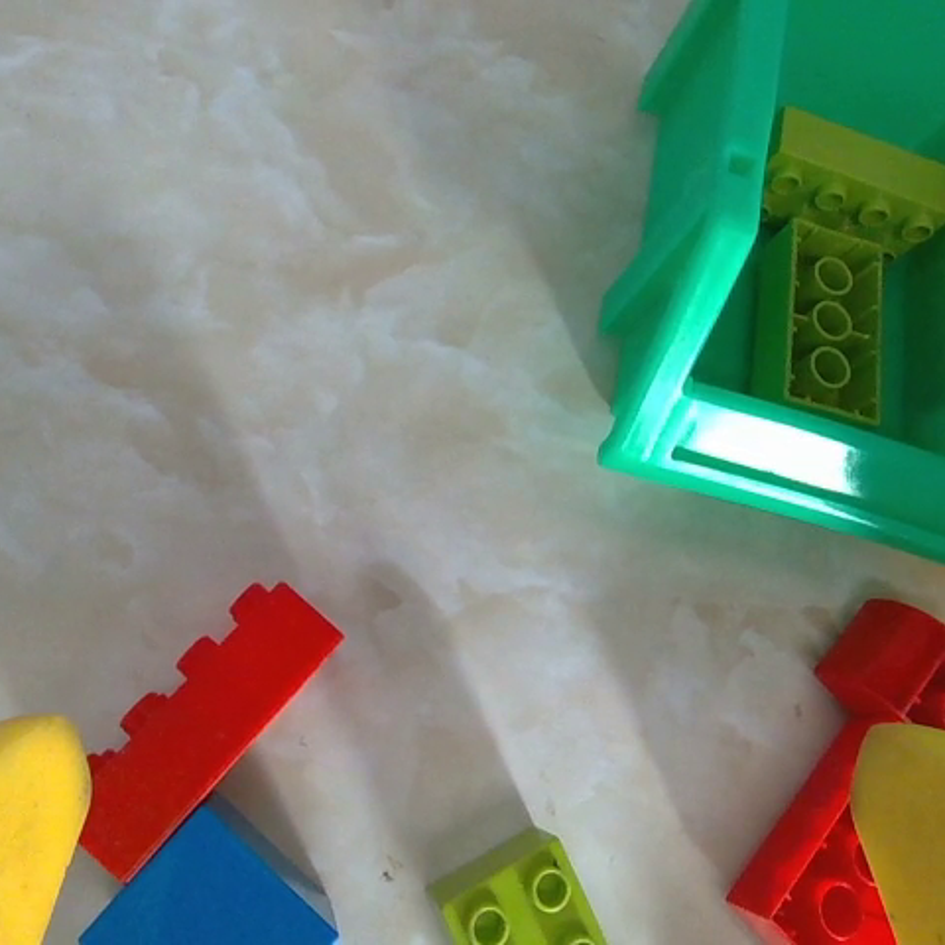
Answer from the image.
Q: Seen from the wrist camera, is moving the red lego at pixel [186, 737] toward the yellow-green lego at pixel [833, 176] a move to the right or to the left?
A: Right
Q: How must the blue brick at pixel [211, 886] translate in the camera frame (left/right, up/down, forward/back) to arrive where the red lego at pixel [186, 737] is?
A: 0.7 centimetres left; 2.7 centimetres up; 0.7 centimetres forward
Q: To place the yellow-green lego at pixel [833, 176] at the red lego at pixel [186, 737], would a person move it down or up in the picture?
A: Down
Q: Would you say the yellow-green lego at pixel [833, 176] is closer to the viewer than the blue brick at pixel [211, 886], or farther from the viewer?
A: Farther
